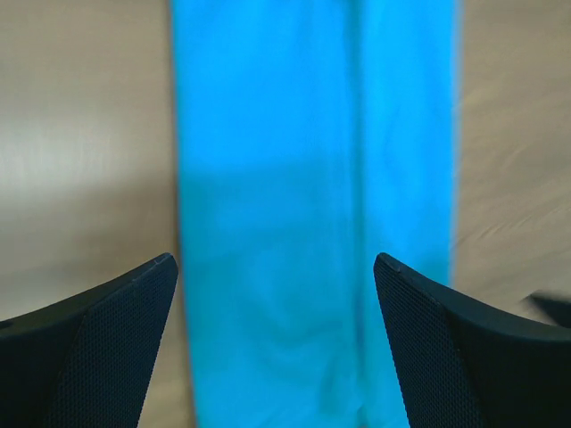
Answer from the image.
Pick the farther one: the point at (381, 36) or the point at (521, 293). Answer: point at (521, 293)
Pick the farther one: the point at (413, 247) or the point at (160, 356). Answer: point at (413, 247)
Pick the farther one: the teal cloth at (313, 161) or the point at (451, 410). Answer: teal cloth at (313, 161)
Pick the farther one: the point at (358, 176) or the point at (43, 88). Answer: point at (358, 176)
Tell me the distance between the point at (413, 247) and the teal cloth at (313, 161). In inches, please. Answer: 4.7
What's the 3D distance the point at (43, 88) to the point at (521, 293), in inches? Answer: 17.7
